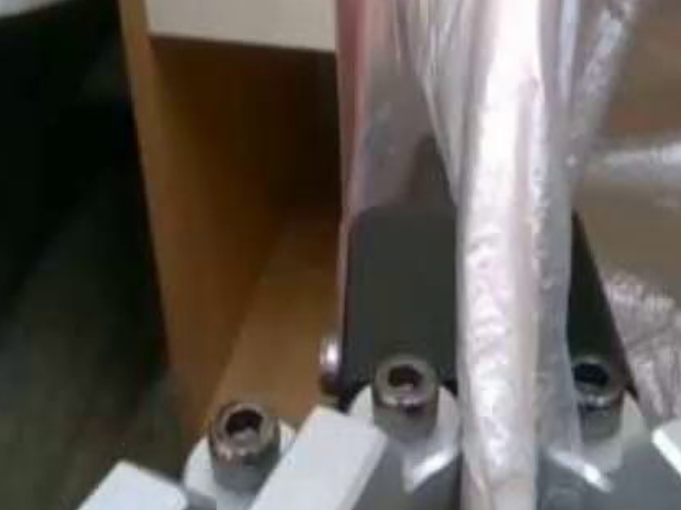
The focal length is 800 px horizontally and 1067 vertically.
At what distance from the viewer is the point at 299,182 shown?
2.238ft

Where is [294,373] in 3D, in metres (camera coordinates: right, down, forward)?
(-0.031, 0.059, 0.559)

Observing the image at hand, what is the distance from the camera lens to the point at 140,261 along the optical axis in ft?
2.423

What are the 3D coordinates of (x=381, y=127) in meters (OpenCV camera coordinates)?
(0.008, -0.019, 0.155)

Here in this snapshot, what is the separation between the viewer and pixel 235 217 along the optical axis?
543mm

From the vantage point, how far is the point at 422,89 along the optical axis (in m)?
0.146

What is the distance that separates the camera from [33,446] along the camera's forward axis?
0.618 m

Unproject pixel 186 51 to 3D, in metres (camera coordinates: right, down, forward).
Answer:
(-0.084, -0.084, 0.439)

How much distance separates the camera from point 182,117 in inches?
17.59

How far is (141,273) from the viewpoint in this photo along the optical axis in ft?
2.393

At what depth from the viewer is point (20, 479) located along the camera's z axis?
60.0 centimetres

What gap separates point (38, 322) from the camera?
2.281 feet
